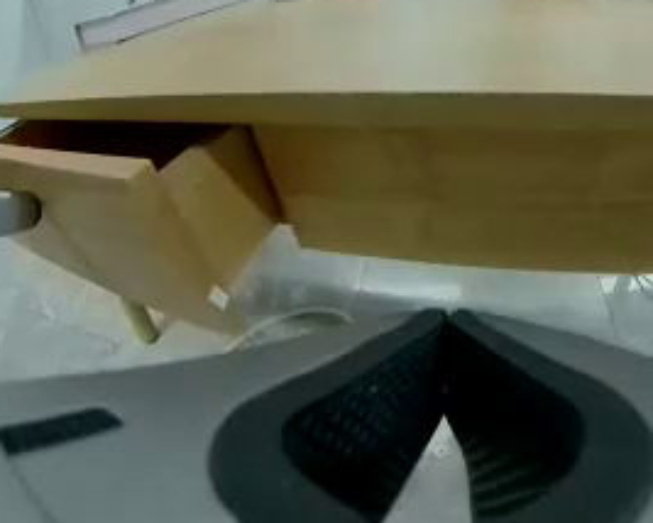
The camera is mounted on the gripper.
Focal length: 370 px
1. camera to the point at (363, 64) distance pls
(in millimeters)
about 149 mm
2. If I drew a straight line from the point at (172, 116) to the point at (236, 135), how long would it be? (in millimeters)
about 42 mm
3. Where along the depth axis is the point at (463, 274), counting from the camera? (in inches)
about 24.2 in
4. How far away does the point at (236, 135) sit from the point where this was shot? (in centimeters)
about 21.6 cm
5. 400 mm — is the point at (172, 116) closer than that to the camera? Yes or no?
yes
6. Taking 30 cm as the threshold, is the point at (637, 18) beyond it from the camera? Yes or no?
no
